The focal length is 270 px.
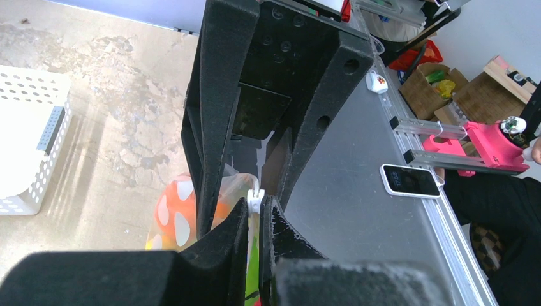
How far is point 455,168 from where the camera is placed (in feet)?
2.433

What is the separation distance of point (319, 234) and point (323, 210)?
53 millimetres

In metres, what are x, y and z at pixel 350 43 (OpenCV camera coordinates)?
(0.036, -0.053, 0.129)

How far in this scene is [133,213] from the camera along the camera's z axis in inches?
16.73

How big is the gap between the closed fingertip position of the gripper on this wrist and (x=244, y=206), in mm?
25

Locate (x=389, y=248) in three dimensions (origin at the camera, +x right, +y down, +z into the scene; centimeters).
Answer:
(22.7, 18.5, 53.8)

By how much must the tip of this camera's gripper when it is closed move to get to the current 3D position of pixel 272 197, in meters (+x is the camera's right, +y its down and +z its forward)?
(0.007, -0.002, -0.007)

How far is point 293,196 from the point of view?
1.748 ft

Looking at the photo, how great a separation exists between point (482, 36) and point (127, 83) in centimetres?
294.1

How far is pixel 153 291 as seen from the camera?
0.097 feet

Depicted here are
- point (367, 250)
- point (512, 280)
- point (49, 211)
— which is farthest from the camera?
point (512, 280)

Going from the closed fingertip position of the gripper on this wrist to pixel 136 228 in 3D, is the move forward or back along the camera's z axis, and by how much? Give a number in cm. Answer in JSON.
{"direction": "forward", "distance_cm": 26.7}

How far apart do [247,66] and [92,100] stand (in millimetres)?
493

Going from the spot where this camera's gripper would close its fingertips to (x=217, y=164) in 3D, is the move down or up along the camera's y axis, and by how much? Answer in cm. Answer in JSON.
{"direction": "up", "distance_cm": 2.0}

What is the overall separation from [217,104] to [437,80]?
9.614 feet

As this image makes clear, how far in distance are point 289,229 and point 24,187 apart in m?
0.381

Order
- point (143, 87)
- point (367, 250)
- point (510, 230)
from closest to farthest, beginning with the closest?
point (367, 250) → point (143, 87) → point (510, 230)

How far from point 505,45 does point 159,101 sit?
279.1 centimetres

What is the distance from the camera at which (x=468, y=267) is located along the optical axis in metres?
0.579

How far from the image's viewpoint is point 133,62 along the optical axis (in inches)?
23.47

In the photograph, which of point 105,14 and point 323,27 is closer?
point 323,27

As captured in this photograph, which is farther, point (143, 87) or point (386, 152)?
point (386, 152)

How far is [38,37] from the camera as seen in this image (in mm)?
550

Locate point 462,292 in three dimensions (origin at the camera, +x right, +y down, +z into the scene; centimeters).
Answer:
(37.4, 27.3, 54.0)

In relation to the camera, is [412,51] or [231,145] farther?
[412,51]

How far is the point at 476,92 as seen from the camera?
194.9 cm

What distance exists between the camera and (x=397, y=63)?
258.0 cm
